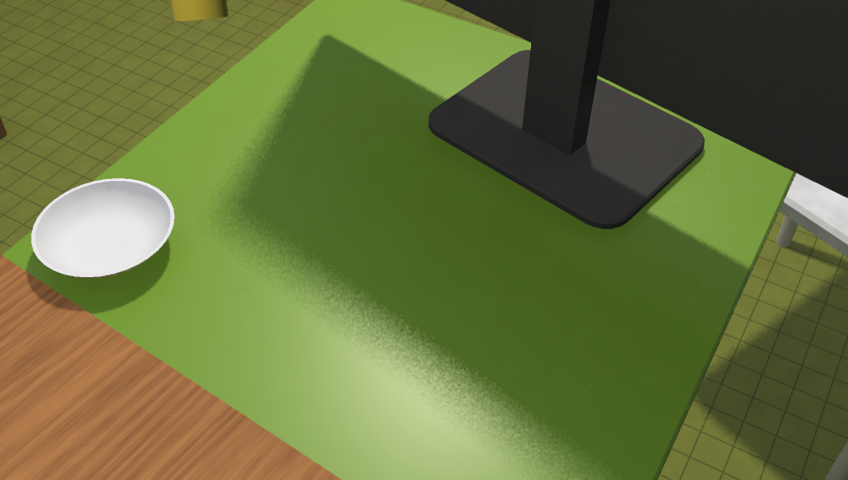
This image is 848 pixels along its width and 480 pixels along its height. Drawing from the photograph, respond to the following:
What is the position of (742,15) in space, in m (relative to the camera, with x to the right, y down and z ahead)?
(0.232, -0.163, 0.684)

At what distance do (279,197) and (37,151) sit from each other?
1.40 meters

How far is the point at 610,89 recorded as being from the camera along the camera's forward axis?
91.9cm

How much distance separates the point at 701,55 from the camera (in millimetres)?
727

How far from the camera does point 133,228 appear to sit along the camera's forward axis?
789 millimetres

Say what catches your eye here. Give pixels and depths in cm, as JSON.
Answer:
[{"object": "monitor", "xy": [670, 61], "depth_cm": 75.0}]

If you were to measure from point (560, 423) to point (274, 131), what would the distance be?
0.40m

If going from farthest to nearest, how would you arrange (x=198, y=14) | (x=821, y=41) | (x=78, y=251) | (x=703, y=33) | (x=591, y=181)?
(x=591, y=181) → (x=78, y=251) → (x=703, y=33) → (x=821, y=41) → (x=198, y=14)

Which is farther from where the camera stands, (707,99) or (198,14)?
(707,99)

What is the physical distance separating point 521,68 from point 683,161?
0.639ft

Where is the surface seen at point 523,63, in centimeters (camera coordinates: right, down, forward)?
(10.0, -17.8, 94.8)

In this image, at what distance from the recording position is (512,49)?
98.2cm

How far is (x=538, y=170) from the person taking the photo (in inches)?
32.90

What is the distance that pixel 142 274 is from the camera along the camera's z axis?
0.76m

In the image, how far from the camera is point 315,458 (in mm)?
643

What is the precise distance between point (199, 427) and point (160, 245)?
0.542ft

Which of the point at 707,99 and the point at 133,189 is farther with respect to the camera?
the point at 133,189

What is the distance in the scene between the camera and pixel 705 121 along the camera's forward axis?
2.488 ft
